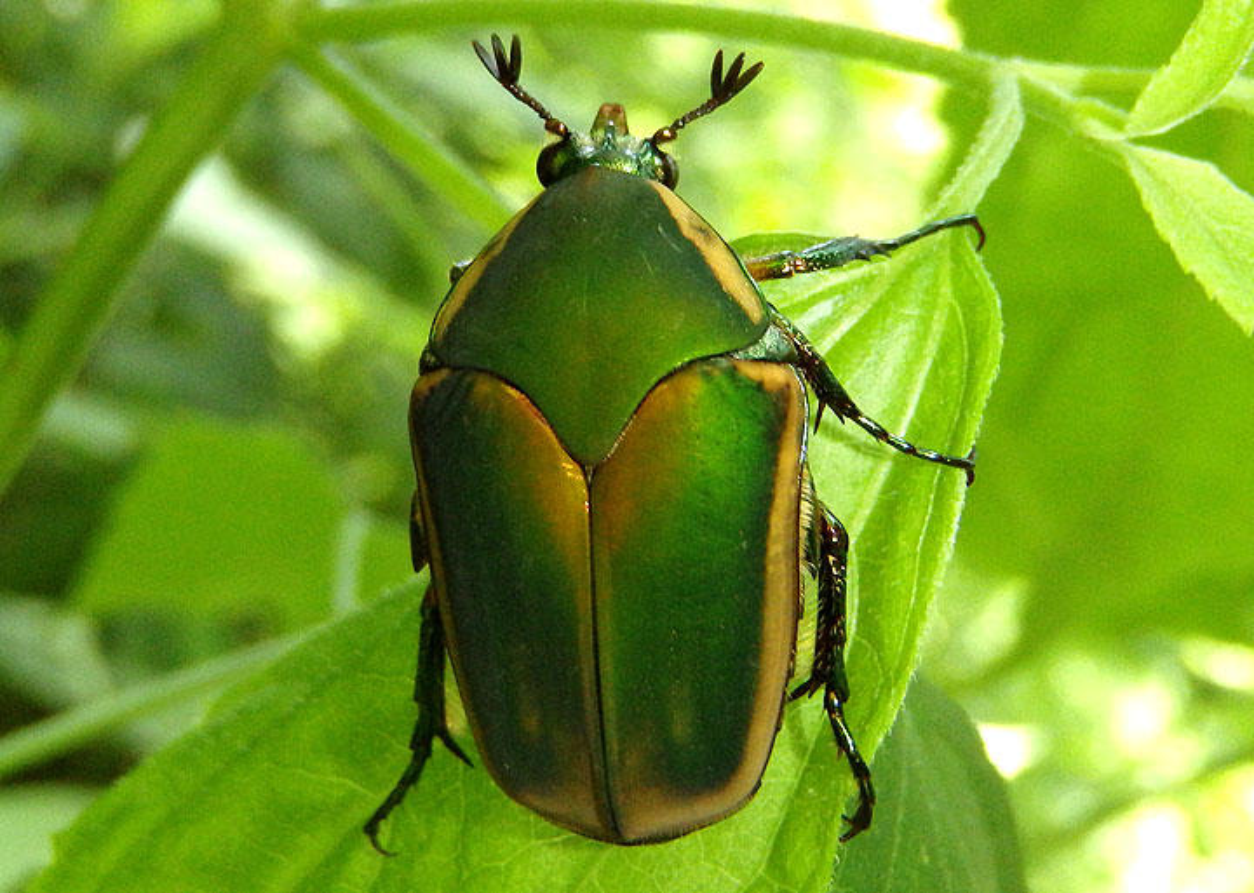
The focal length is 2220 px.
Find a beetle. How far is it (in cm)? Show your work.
Location: (622, 495)
Edges: (615, 105), (629, 843)
Span in the image = √((629 - 615)² + (843 - 105)²) = 738 px
Actual span ≈ 2.2 cm
Distance = focal length · actual span / span in the image = 2220 · 2.2 / 738 = 6.6 cm
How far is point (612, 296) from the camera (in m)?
0.07
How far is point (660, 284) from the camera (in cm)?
7.0
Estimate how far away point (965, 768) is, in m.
0.07
